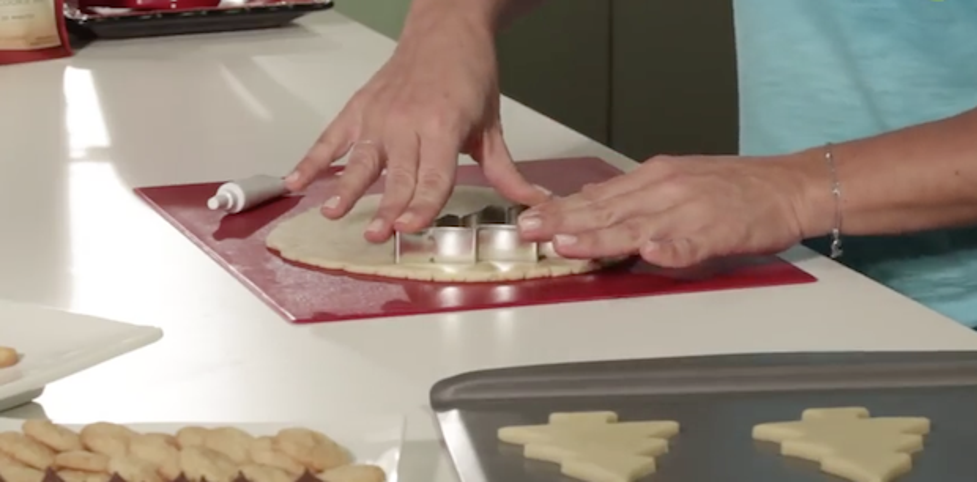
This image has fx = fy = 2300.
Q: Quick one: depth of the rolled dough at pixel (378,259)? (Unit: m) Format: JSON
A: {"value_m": 1.34}
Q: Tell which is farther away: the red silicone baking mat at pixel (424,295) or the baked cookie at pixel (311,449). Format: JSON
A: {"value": "red silicone baking mat"}
